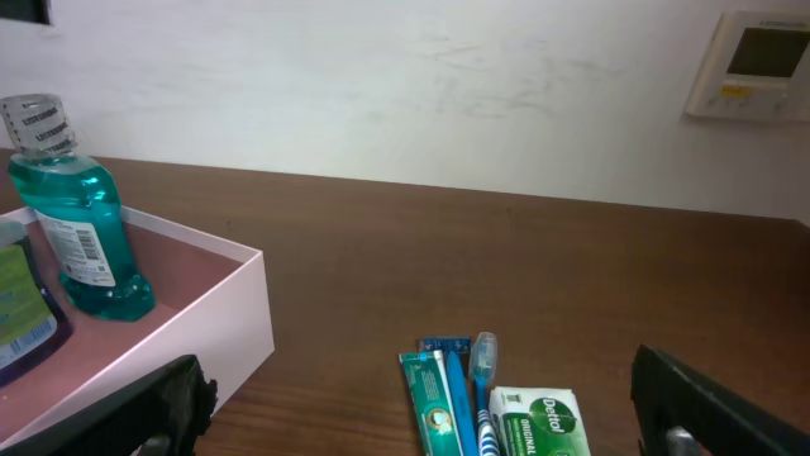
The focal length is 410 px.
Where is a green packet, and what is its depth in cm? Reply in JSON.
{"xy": [423, 365], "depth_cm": 30.5}
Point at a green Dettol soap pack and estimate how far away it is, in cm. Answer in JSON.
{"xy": [535, 412], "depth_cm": 25.1}
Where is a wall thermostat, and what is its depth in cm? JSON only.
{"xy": [752, 84], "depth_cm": 53.4}
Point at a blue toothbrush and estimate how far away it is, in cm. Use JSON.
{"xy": [485, 348], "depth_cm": 30.6}
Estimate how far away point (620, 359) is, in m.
0.34
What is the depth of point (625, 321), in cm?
38.5
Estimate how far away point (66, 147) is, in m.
0.27
